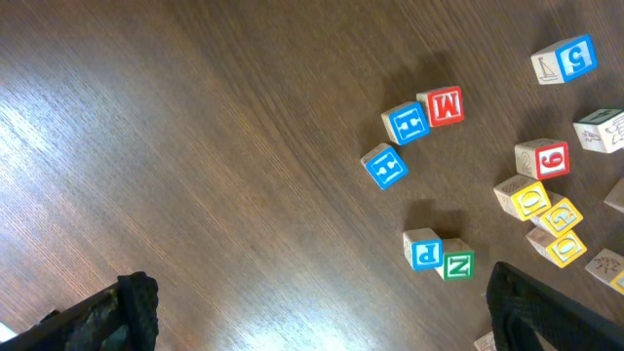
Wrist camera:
1. Lateral alignment with the blue-faced cube near (384, 165): which direction should the gripper move?
Right.
2. Moving the blue-faced cube near (384, 165) toward the red-faced cube near (441, 100): up or down, as seen in the picture?
Up.
3. Where is the blue-faced cube near (384, 165) vertically in the frame compared to the green-faced cube near (455, 269), up or down?
Up.
4. Would you say the gripper sits to the left of the green-faced cube near (455, 269)? (yes/no)
Yes.
